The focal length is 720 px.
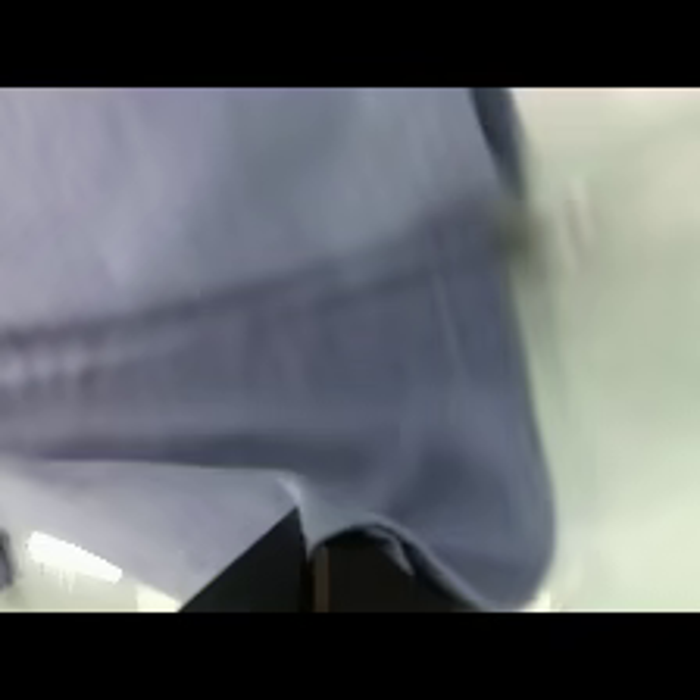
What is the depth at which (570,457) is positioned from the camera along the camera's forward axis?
0.194 meters

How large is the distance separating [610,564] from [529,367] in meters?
0.058

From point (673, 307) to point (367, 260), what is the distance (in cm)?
8.5

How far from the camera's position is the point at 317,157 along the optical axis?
0.703 ft

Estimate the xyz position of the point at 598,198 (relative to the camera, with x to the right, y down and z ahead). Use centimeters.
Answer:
(6.9, -4.4, 16.7)

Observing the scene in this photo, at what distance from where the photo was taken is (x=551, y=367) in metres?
0.190

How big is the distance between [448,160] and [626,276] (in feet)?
0.181

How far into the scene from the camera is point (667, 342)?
166 millimetres

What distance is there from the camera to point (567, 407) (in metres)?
0.190

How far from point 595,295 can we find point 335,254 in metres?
0.078

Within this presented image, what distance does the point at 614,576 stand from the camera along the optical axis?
19.6 centimetres

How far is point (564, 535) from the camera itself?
0.203m

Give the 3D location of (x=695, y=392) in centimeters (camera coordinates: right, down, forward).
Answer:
(9.0, 0.1, 16.6)

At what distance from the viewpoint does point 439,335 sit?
209mm

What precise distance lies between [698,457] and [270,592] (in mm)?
108

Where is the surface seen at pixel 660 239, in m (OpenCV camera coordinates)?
(0.080, -0.034, 0.161)

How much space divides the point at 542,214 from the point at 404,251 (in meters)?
0.041

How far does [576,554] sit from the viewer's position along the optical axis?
20.2 centimetres
